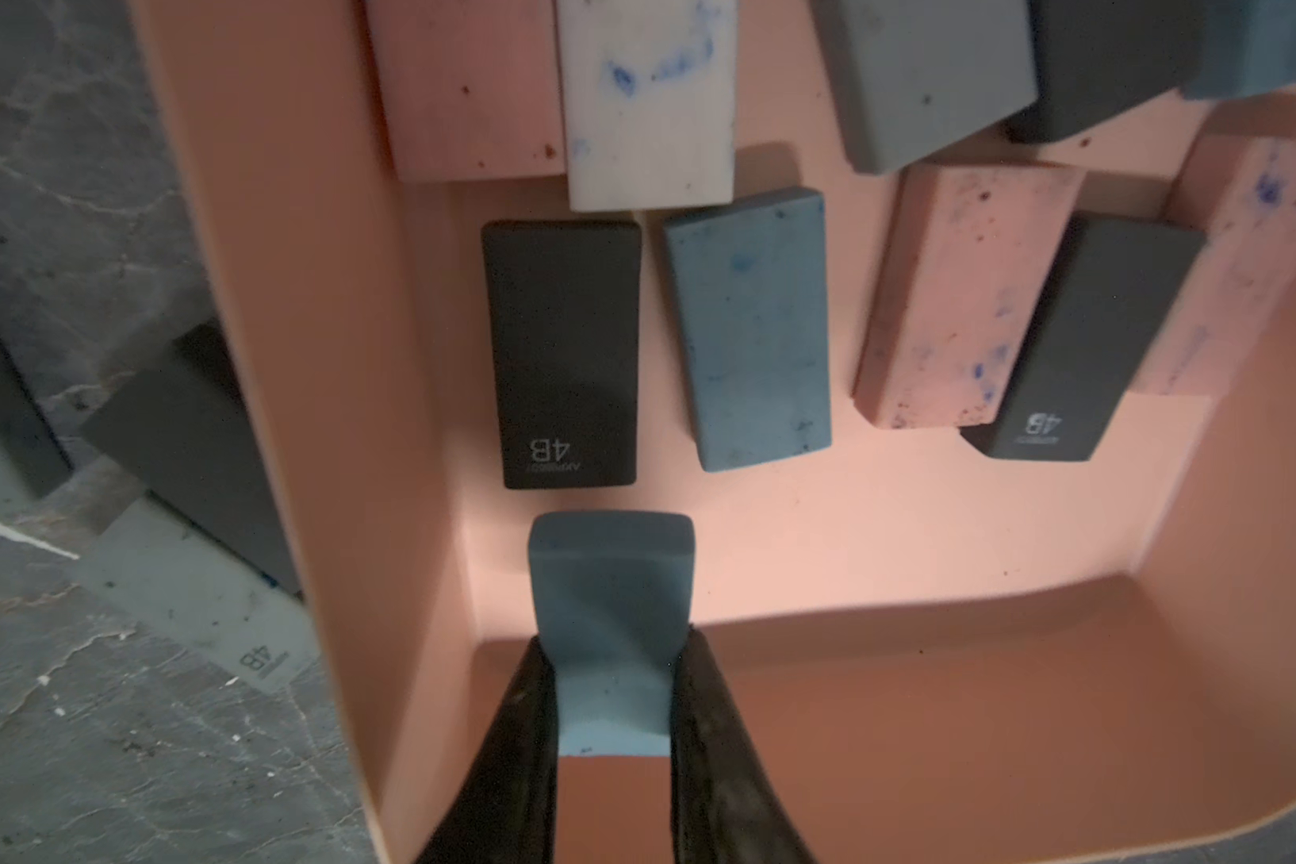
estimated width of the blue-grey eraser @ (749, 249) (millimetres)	24
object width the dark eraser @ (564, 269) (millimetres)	24
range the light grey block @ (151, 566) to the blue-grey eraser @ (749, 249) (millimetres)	118
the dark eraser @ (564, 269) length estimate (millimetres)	45
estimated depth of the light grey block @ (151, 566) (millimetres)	97
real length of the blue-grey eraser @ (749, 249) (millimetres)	44
